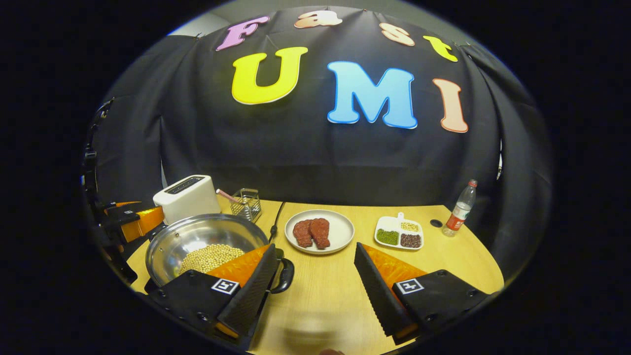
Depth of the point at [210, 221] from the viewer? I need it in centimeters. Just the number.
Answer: 28.7
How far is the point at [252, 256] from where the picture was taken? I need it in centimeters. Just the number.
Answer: 11.4
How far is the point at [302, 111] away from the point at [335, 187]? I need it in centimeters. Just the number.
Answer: 36.2
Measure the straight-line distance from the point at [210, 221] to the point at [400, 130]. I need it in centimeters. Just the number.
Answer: 68.9
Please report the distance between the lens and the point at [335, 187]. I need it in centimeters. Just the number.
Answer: 63.1
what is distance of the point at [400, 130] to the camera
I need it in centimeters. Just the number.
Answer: 52.4
